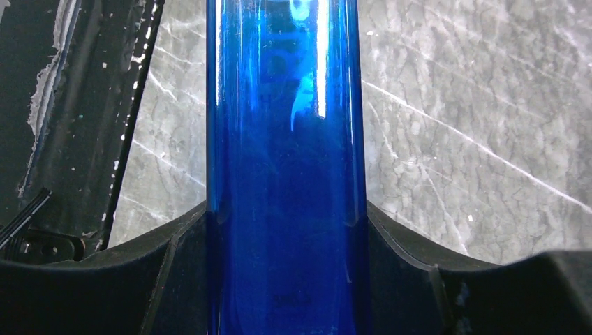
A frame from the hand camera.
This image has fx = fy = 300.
Prompt: What's the z-distance of point (529, 38) from the camera? Answer in cm. Format: JSON
Response: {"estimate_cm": 22.7}

Prompt: In this photo, does point (42, 116) lie less than 9.9 cm from the point the shot was taken from? Format: JSON
Response: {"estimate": false}

Prompt: what is distance between point (206, 287) and point (529, 38)
Answer in cm. Format: JSON
Response: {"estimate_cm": 27.7}

Prompt: does the camera sit more than 10 cm from point (535, 166)
Format: JSON
Response: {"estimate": true}

Prompt: How far is point (206, 287) from me, looking through this camera? Answer in cm. Format: JSON
Response: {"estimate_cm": 11.7}

Prompt: Could you estimate how far point (331, 110) is from the camera? Answer in cm. Format: JSON
Response: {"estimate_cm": 11.4}

Prompt: Estimate how far from the lens point (500, 174) is. Answer in cm. Format: JSON
Response: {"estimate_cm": 21.5}

